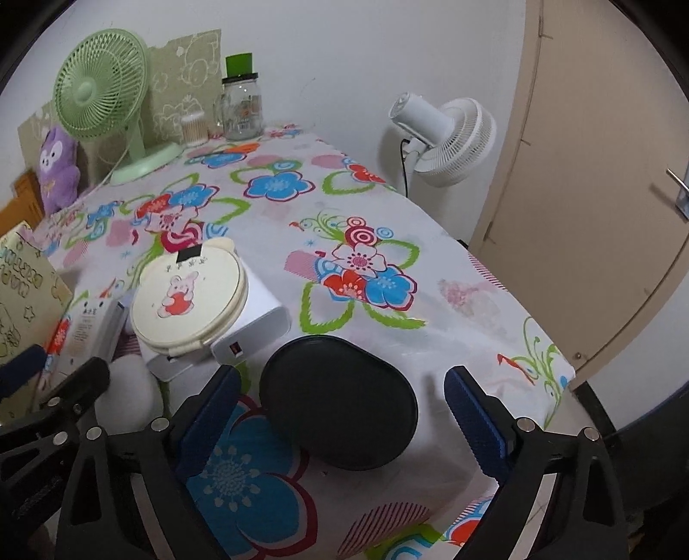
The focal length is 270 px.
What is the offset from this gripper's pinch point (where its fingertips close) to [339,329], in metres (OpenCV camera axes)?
(-0.003, -0.016, 0.025)

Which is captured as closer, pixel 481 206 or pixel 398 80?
pixel 398 80

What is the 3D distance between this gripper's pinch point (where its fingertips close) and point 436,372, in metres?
0.052

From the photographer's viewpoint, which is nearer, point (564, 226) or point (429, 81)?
point (429, 81)

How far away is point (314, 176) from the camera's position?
0.302 meters

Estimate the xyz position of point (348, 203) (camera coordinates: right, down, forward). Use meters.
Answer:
(0.006, -0.092, 0.256)

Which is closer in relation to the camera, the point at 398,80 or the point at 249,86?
the point at 249,86

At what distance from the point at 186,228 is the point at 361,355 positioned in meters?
0.212

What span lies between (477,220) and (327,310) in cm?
125.9

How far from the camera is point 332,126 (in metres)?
0.620

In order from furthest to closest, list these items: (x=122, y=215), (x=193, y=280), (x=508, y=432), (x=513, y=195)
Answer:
(x=513, y=195) > (x=122, y=215) > (x=193, y=280) > (x=508, y=432)

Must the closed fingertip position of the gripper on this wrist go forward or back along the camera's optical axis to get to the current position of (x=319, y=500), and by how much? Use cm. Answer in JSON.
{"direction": "back", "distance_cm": 3.7}

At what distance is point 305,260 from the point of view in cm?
18.9

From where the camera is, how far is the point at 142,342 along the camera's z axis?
115 mm

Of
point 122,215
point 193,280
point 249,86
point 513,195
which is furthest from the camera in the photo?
point 513,195

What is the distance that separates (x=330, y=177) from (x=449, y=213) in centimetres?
93.9

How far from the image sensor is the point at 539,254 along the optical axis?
0.890 m

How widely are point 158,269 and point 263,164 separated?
256 mm

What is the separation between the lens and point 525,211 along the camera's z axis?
0.881 metres

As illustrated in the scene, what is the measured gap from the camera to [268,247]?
0.205 meters

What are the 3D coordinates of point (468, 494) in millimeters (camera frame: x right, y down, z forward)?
(62, 98, 91)

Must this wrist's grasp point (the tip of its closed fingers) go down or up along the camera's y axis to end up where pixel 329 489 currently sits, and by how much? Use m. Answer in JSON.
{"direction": "down", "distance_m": 0.051}

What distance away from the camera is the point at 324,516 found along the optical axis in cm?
8.7

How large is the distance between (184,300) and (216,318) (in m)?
0.025

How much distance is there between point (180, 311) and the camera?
0.381ft

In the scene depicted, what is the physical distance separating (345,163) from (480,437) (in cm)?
35.5

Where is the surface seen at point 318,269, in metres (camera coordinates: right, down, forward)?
(-0.017, -0.018, 0.184)
